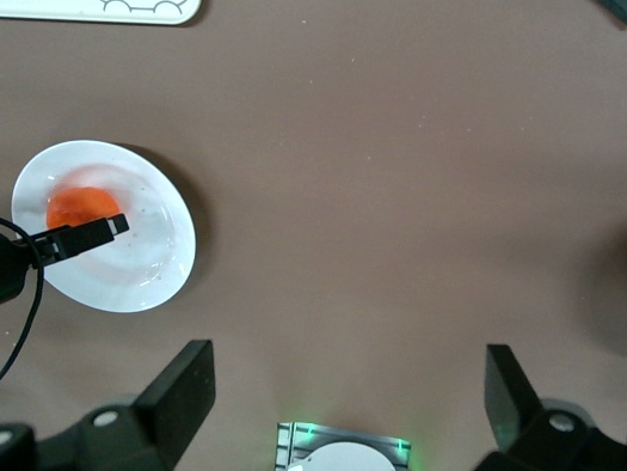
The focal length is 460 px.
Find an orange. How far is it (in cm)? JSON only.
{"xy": [74, 210], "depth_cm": 55.2}
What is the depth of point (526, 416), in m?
0.11
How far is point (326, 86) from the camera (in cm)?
51.2
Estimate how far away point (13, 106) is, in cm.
54.3
